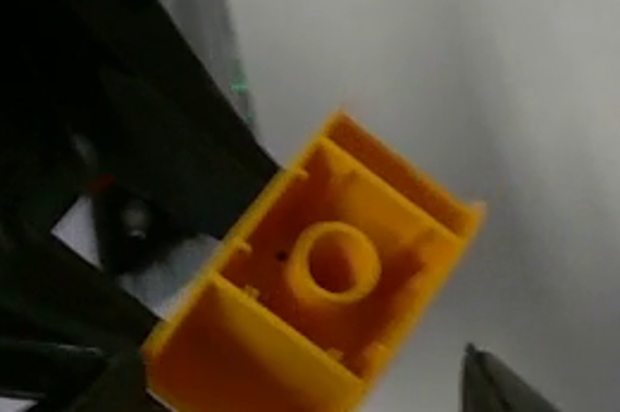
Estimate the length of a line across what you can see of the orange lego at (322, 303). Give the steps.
True span ≈ 3.2 cm
Endpoints: (232, 234), (391, 356)
Span in the image = √((391 − 232)² + (356 − 234)²) = 200 px
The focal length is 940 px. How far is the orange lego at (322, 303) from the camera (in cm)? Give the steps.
Distance = focal length × true span ÷ span in the image = 940 × 3.2 ÷ 200 = 15.0 cm
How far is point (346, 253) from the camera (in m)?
0.156
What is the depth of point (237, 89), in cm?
46.2
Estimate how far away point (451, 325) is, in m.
0.354
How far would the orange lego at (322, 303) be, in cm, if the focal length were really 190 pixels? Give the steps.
Distance = focal length × true span ÷ span in the image = 190 × 3.2 ÷ 200 = 3.0 cm
